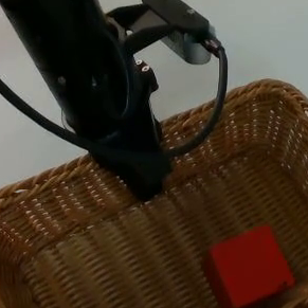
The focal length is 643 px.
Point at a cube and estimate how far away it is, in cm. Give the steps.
Position in the image: (248, 267)
Endpoints: (212, 284), (281, 253)
Apparent span = √((281 - 212)² + (284 - 253)²) = 76 px
Actual span ≈ 5.9 cm
Depth = focal length · actual span / apparent span = 643 · 5.9 / 76 = 49.9 cm
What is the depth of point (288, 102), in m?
0.538
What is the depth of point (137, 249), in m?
0.527
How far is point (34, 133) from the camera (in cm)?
58.2
